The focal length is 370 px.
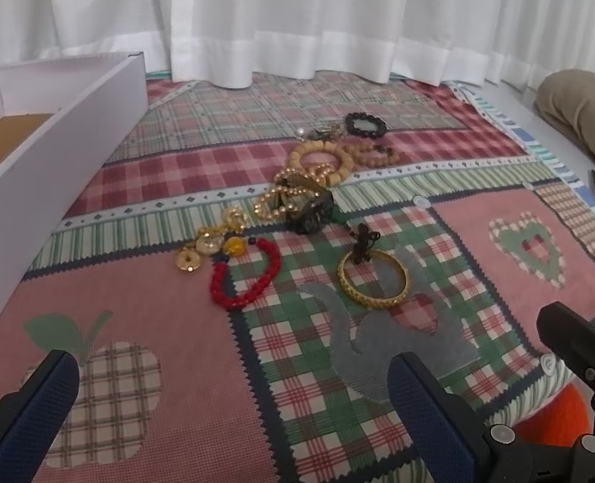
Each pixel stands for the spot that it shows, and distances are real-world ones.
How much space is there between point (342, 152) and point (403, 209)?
0.112m

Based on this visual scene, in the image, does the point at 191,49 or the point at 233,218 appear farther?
the point at 191,49

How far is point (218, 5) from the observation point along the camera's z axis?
51.2 centimetres

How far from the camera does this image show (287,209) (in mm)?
355

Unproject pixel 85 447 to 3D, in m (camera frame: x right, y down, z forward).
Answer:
(-0.130, 0.134, 0.181)

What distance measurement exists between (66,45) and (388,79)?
25.39 inches

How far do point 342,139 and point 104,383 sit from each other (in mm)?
423

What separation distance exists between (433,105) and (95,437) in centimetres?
74.7

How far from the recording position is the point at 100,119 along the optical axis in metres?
0.376

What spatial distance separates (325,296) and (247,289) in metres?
0.066

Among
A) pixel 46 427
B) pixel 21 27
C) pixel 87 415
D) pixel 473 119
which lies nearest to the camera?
pixel 46 427

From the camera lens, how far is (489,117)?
2.268ft

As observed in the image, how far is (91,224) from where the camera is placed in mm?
330

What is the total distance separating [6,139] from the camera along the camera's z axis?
433 millimetres

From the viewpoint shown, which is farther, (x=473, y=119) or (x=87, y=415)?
(x=473, y=119)

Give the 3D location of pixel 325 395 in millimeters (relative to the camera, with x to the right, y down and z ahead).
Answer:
(22, 104, 237)

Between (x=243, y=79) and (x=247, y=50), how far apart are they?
0.053 m

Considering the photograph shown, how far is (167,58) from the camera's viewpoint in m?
0.600

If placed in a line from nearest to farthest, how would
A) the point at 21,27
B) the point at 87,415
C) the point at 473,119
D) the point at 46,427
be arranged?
the point at 46,427, the point at 87,415, the point at 21,27, the point at 473,119

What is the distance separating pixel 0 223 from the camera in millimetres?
230

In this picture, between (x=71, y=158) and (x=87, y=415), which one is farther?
(x=71, y=158)

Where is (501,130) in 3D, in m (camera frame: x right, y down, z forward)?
(0.427, -0.222, 0.654)

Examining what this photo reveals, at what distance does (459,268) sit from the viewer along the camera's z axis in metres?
0.351
